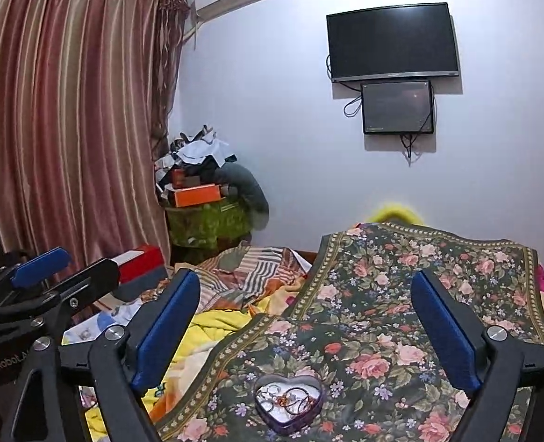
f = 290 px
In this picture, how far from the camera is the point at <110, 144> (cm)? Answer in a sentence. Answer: The point at <110, 144> is at a depth of 165 cm.
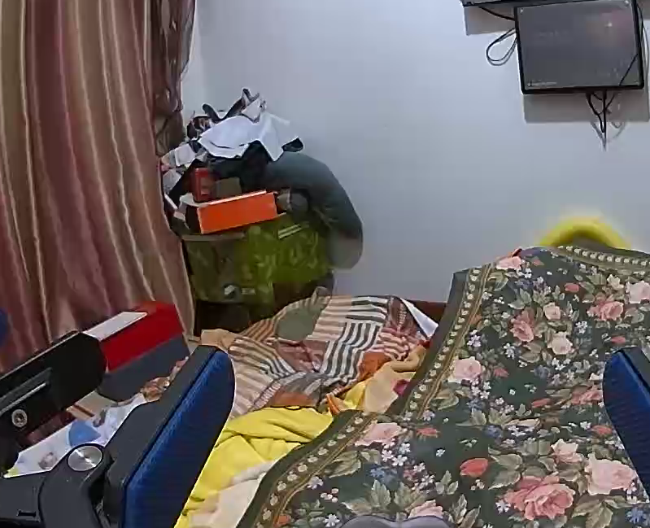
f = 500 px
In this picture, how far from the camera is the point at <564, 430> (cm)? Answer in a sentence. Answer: The point at <564, 430> is at a depth of 48 cm.
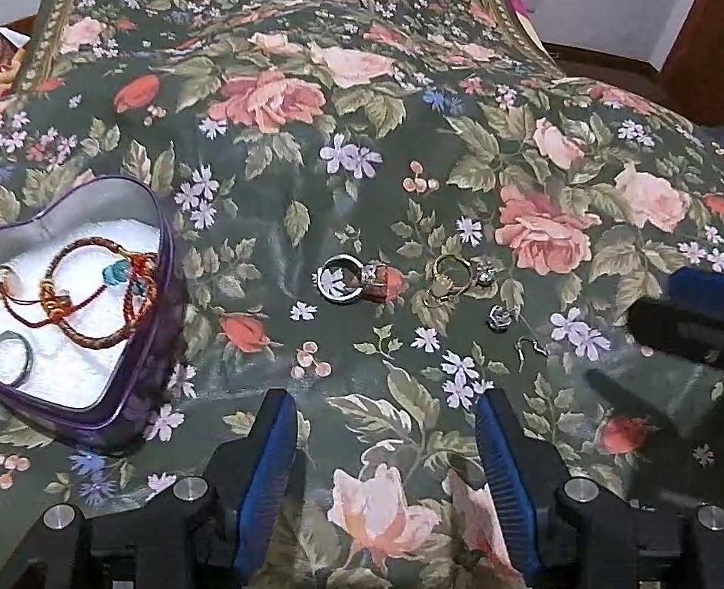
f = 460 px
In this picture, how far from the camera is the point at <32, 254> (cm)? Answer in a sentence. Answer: The point at <32, 254> is at a depth of 15 cm.
